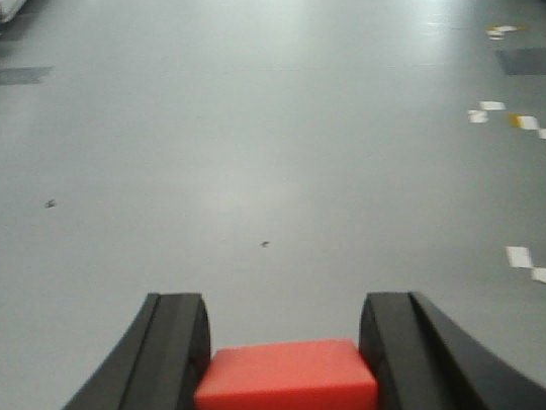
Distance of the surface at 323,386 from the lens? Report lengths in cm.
9.9cm.
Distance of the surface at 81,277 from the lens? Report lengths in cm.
141.1cm.
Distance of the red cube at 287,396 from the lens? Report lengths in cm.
9.8cm.
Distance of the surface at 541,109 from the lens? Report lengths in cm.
162.1cm.
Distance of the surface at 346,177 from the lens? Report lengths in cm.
153.5cm.
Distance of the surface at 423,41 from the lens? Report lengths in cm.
197.7cm.
